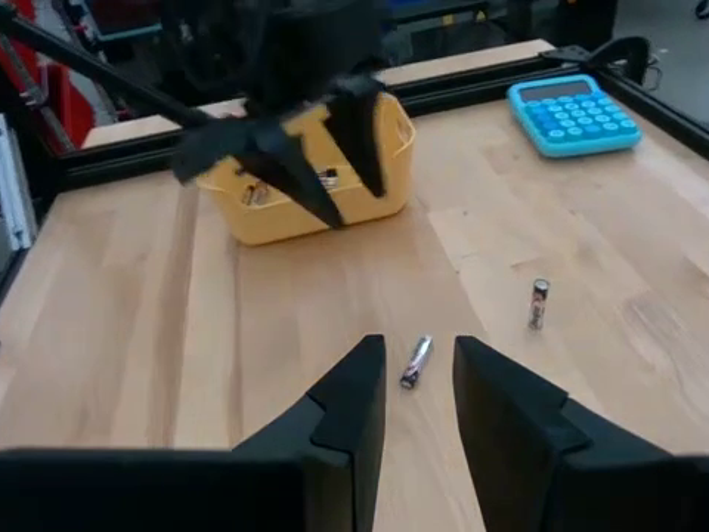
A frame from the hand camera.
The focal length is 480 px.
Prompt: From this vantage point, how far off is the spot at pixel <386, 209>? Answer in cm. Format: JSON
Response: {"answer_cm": 45.7}

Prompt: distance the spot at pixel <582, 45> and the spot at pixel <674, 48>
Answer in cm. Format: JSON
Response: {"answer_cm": 85.3}

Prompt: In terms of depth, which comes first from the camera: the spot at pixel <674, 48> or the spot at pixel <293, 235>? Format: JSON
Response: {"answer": "spot at pixel <293, 235>"}

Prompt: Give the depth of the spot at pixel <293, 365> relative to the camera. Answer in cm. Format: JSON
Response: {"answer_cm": 35.6}

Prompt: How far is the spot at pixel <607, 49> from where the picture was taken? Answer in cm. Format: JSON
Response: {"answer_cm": 60.1}

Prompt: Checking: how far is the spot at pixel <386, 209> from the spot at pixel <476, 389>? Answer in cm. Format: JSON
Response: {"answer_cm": 37.9}

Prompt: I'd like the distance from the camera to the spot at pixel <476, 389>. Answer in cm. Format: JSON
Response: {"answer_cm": 8.6}

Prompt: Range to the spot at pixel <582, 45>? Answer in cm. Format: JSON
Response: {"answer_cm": 215.4}

